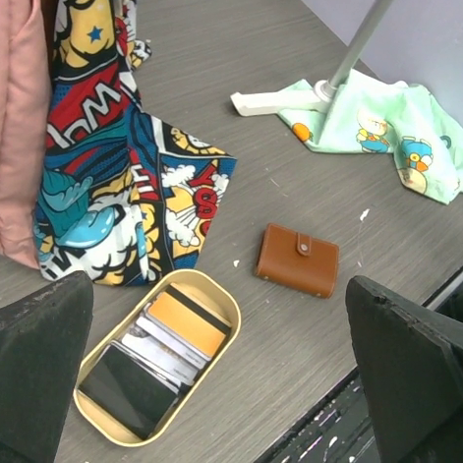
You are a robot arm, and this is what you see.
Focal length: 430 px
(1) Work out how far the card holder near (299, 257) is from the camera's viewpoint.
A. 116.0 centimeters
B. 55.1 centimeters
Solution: B
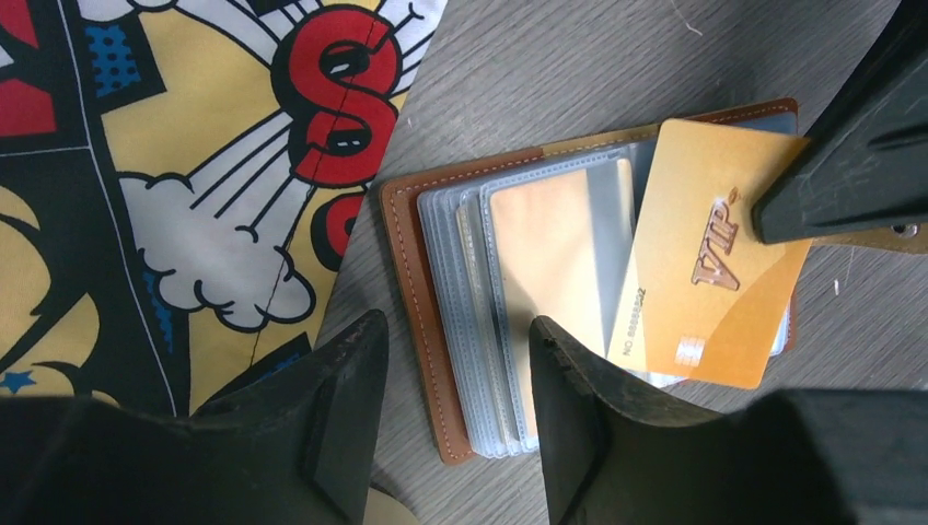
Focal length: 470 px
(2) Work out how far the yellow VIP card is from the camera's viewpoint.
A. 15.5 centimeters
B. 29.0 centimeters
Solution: A
